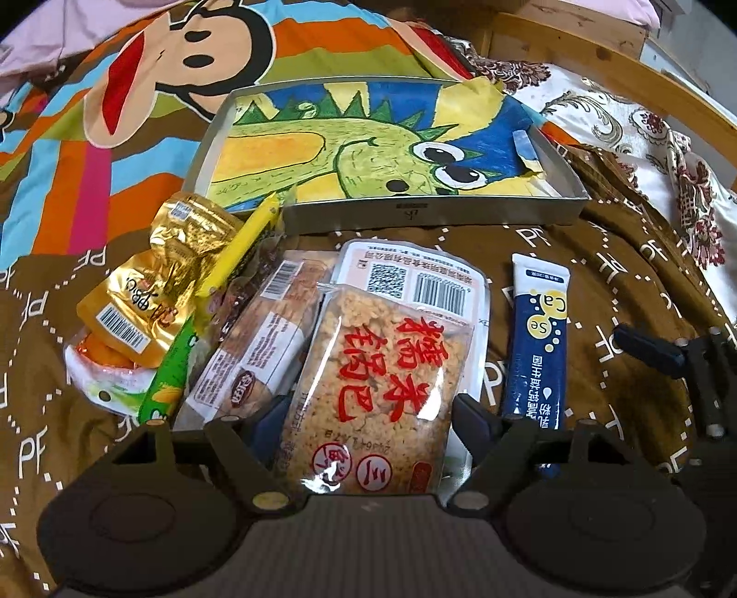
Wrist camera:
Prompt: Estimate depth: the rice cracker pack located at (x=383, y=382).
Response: Around 146 mm.

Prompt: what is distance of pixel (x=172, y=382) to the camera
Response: Around 156 mm.

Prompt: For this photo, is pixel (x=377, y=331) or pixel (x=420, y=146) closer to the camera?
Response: Pixel (x=377, y=331).

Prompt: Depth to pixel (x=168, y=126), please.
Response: Around 312 mm.

